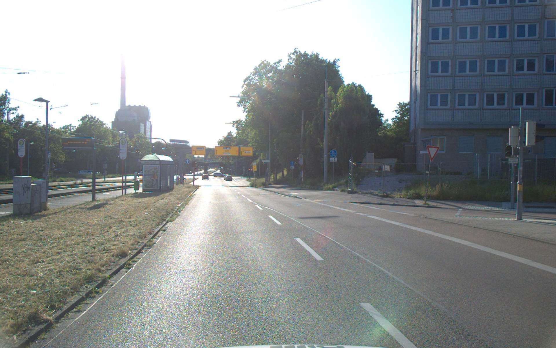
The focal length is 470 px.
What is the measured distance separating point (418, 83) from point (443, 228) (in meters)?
34.8

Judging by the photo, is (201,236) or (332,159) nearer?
(201,236)

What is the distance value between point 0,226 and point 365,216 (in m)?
11.4

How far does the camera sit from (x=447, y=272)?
23.3 ft

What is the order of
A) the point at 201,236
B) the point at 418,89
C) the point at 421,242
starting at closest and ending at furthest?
the point at 421,242, the point at 201,236, the point at 418,89

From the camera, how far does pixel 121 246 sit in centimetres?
912

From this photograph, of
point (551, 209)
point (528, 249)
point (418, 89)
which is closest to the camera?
point (528, 249)

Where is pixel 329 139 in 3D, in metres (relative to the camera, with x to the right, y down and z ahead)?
(4.47, -2.87, 45.00)

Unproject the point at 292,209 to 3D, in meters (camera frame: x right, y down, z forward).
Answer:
(0.42, 1.53, 19.45)

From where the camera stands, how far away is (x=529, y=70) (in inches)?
1541

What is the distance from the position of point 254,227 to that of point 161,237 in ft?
9.85

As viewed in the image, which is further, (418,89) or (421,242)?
(418,89)

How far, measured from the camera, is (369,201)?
2533 cm

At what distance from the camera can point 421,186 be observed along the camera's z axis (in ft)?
87.1

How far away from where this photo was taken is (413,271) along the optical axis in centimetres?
713

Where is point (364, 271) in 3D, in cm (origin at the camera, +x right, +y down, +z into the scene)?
(126, 148, 724)

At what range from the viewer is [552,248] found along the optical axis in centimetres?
899

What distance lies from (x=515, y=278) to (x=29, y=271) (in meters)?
7.14

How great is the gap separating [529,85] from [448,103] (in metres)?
6.49

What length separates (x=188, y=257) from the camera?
873cm

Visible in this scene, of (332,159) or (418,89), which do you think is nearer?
(332,159)

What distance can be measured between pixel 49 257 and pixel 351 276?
5.21 meters

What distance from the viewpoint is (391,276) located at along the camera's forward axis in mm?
6886
